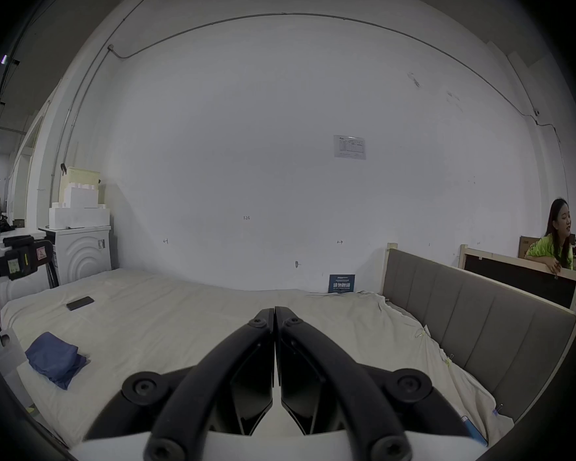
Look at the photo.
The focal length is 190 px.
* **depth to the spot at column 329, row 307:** 92.3 cm.
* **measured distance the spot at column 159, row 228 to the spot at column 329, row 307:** 131.7 cm.
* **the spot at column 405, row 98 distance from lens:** 111.5 cm.
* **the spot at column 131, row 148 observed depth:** 118.2 cm.
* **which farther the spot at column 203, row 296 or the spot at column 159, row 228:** The spot at column 159, row 228.
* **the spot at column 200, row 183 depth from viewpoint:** 119.0 cm.
